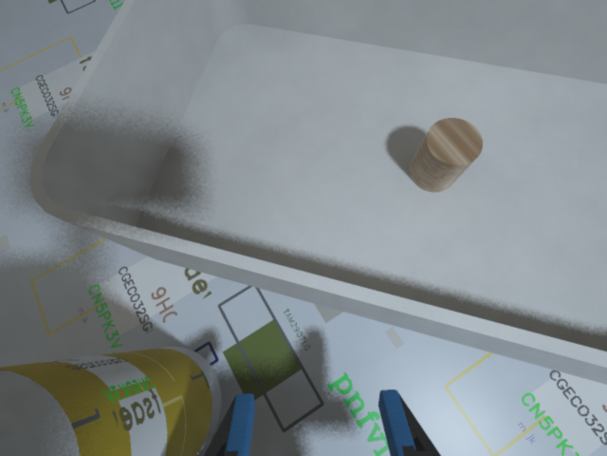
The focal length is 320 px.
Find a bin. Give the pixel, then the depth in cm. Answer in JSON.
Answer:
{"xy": [335, 151], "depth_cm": 20.3}

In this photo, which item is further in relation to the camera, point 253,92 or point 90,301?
point 253,92

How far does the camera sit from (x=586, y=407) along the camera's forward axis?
0.514ft

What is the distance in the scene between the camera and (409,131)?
20.5cm

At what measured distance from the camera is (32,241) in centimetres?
19.8

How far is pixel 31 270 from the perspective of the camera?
19.2 centimetres

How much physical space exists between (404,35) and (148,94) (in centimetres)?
16.9

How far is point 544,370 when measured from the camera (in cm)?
16.2

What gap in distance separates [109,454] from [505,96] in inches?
10.44

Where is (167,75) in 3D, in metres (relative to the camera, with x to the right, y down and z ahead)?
(-0.082, -0.091, 0.190)

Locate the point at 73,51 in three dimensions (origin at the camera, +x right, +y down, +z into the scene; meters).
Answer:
(-0.177, -0.135, 0.243)

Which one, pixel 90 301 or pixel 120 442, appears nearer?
pixel 120 442

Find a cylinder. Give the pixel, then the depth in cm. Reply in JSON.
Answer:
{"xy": [445, 154], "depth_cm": 16.2}

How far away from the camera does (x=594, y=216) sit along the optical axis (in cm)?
18.2

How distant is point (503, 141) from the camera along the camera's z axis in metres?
0.20

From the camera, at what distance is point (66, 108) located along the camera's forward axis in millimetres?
136

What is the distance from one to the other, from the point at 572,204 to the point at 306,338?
172 millimetres

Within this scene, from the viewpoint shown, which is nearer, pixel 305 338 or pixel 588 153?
pixel 305 338

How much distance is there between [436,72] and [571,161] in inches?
3.95
